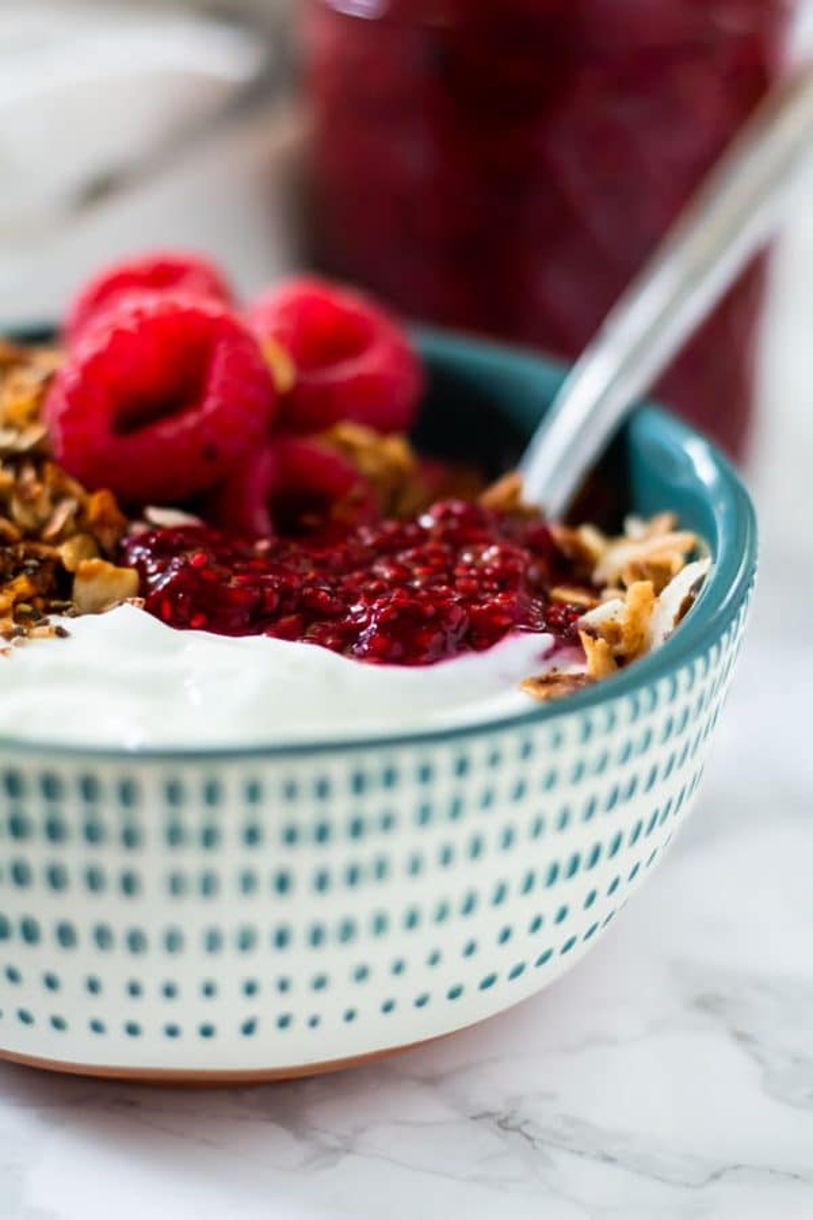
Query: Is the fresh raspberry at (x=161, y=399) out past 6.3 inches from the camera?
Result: yes
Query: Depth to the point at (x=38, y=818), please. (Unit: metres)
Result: Somewhere near 0.192 metres.
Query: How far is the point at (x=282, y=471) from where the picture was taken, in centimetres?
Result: Looks like 25.6 centimetres.
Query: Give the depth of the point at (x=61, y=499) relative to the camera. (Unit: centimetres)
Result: Depth: 24.3 centimetres.
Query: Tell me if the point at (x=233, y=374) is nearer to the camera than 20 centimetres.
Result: no
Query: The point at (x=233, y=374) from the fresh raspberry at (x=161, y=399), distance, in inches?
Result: 0.3 inches
